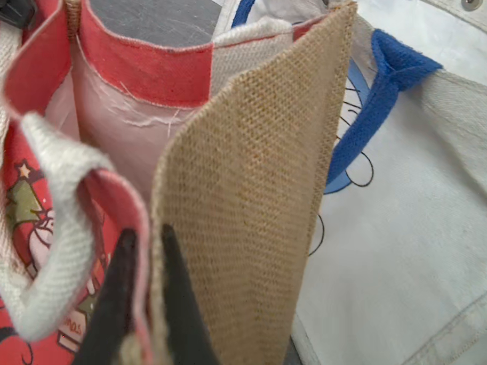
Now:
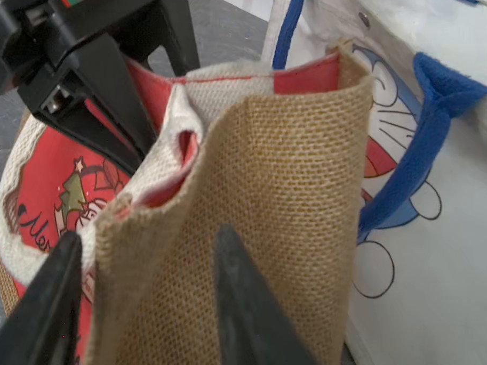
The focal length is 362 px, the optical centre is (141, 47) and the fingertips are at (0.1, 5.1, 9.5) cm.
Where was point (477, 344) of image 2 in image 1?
[391, 293]
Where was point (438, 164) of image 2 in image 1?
[377, 136]
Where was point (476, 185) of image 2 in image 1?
[408, 155]
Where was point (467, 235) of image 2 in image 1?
[394, 199]
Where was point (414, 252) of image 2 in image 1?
[344, 215]
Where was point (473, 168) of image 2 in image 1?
[407, 140]
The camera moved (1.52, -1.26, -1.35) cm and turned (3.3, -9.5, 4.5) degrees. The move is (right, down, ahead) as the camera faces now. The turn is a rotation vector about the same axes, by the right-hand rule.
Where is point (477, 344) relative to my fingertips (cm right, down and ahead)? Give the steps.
In image 1: (391, 293)
Lens distortion: small
Without the rotation = (391, 293) rotated by (-3.3, 9.5, -4.5) degrees = (532, 339)
Parallax in x = 532 - 477 = 55 px
Pixels from centre = 532 - 141 = 391 px
Depth = (focal length × move right - pixels from centre × move ahead) / parallax = (362 × 1.52 - 391 × (-1.35)) / 55 = (550.24 - (-527.85)) / 55 = 1078.09 / 55 = 19.6 cm
Right of the camera ≈ 18.2 cm
Down from the camera ≈ 15.1 cm
Offset = (right, down, depth) - fingertips = (18.2, 15.1, 19.6) - (0.1, 5.1, 9.5) = (18.1, 10.0, 10.1) cm
Between the fingers? no
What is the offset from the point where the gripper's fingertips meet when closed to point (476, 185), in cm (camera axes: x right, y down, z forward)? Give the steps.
In image 1: (408, 155)
Lens distortion: small
Without the rotation = (408, 155) rotated by (-3.3, 9.5, -4.5) degrees = (532, 170)
Parallax in x = 532 - 476 = 56 px
Pixels from centre = 532 - 141 = 391 px
Depth = (focal length × move right - pixels from centre × move ahead) / parallax = (362 × 1.52 - 391 × (-1.35)) / 56 = (550.24 - (-527.85)) / 56 = 1078.09 / 56 = 19.3 cm
Right of the camera ≈ 17.9 cm
Down from the camera ≈ 6.9 cm
Offset = (right, down, depth) - fingertips = (17.9, 6.9, 19.3) - (0.1, 5.1, 9.5) = (17.8, 1.8, 9.8) cm
Between the fingers? no
